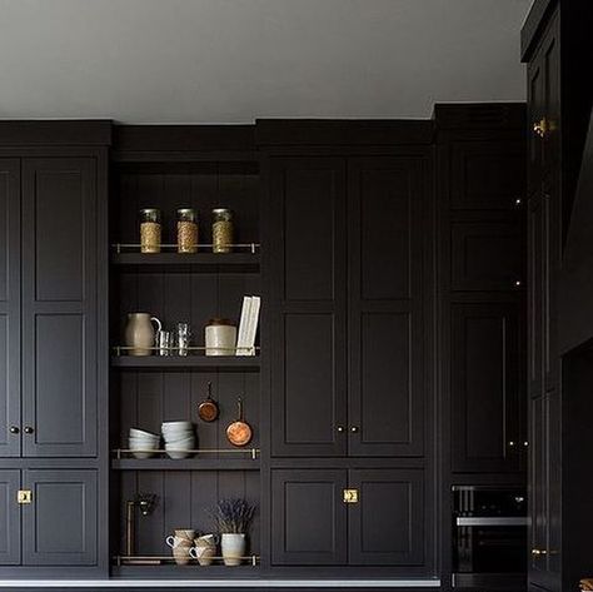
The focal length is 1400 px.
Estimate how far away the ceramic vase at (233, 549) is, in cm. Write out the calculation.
Edge pixels: (233, 533), (233, 566)
Actual size ≈ 16.0 cm
Size in the image = 566 - 533 = 33 px
Depth = focal length × actual size / size in the image = 1400 × 16.0 / 33 = 678.8 cm
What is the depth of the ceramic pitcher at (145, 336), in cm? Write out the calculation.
Edge pixels: (142, 312), (142, 355)
Actual size ≈ 21.1 cm
Size in the image = 355 - 312 = 43 px
Depth = focal length × actual size / size in the image = 1400 × 21.1 / 43 = 687.0 cm
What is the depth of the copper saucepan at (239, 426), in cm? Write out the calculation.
Edge pixels: (237, 400), (251, 440)
Actual size ≈ 21.4 cm
Size in the image = √((251 - 237)² + (440 - 400)²) = 42 px
Depth = focal length × actual size / size in the image = 1400 × 21.4 / 42 = 713.3 cm
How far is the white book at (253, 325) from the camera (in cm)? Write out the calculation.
Edge pixels: (256, 296), (251, 355)
Actual size ≈ 28.6 cm
Size in the image = √((256 - 251)² + (355 - 296)²) = 59 px
Depth = focal length × actual size / size in the image = 1400 × 28.6 / 59 = 678.6 cm
